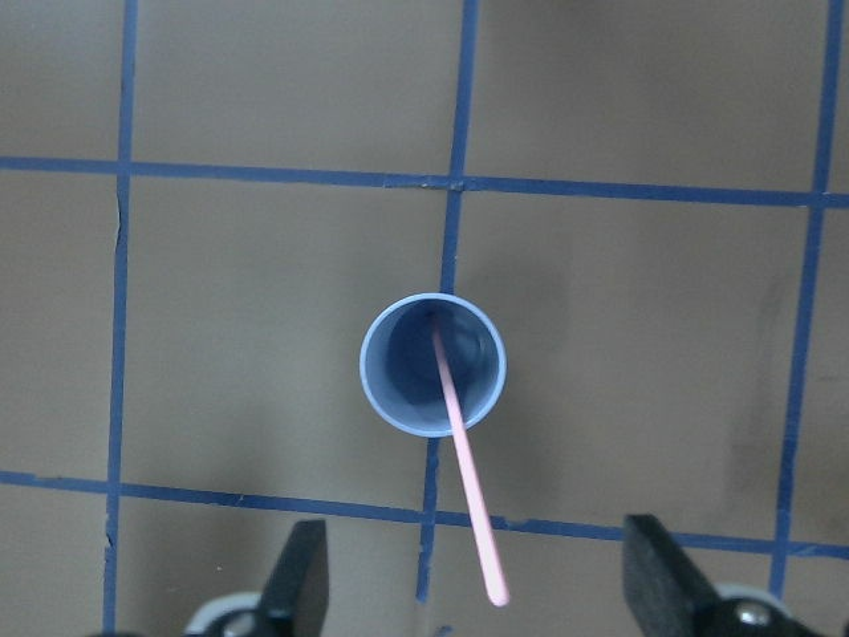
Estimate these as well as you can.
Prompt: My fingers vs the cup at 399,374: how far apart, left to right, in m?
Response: left 0.031

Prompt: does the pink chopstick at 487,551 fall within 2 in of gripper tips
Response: nope

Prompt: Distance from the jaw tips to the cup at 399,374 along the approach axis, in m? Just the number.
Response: 0.257

